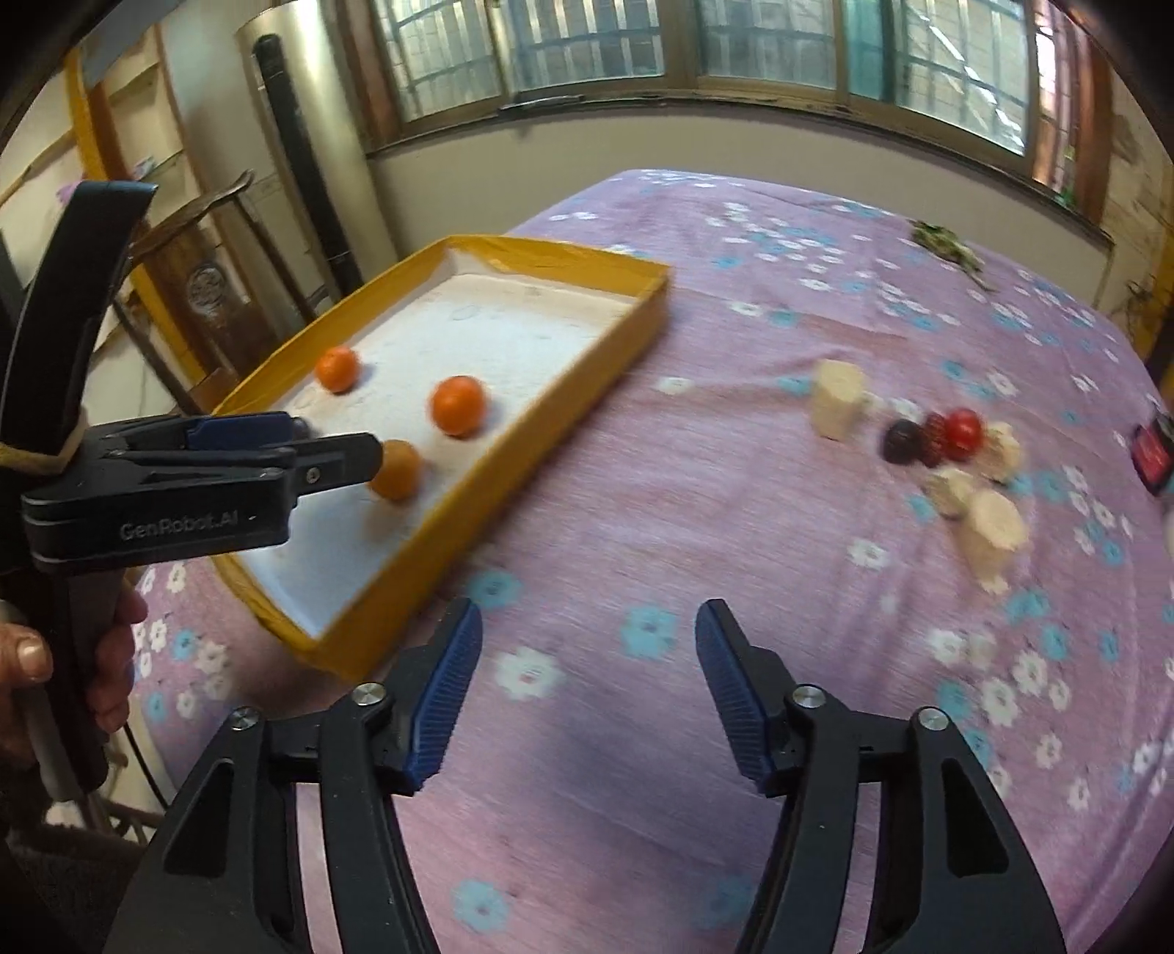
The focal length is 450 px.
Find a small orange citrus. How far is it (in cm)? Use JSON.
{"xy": [458, 398], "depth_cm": 23.5}
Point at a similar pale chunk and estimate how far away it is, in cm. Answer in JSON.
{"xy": [837, 389], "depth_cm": 20.1}
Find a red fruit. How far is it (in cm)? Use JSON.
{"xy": [963, 425], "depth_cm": 18.1}
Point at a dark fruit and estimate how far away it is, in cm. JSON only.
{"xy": [902, 439], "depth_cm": 19.3}
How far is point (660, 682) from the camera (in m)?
0.16
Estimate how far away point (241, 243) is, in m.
1.22
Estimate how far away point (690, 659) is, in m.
0.16
